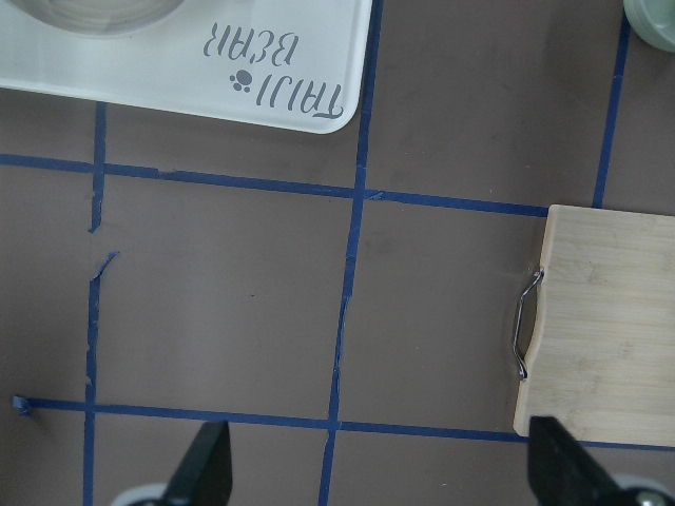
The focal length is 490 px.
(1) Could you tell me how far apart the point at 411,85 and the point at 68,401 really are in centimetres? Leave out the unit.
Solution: 45.3
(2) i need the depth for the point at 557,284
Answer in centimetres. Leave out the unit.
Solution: 47.5
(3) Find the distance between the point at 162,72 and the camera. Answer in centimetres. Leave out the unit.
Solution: 44.3
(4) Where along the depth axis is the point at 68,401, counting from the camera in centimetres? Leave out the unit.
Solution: 48.3
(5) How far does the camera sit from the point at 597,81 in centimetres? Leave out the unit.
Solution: 46.5
